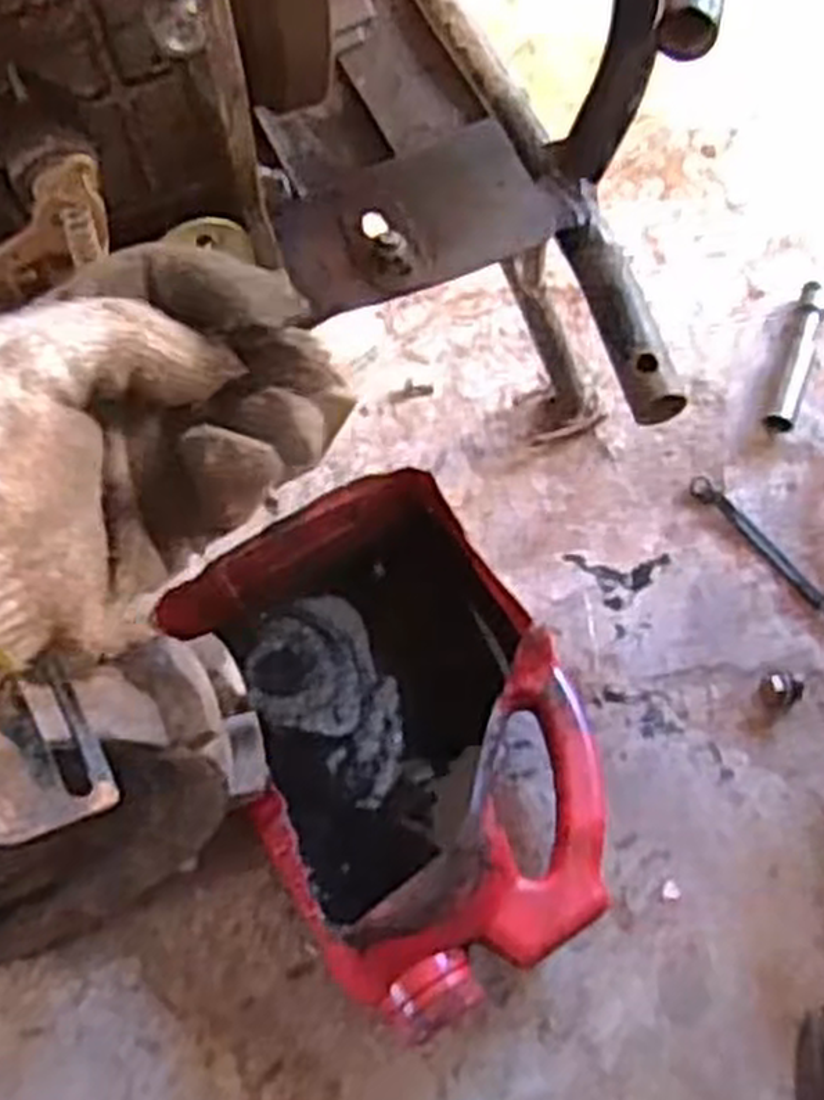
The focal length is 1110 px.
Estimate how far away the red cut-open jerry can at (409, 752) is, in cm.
66.4
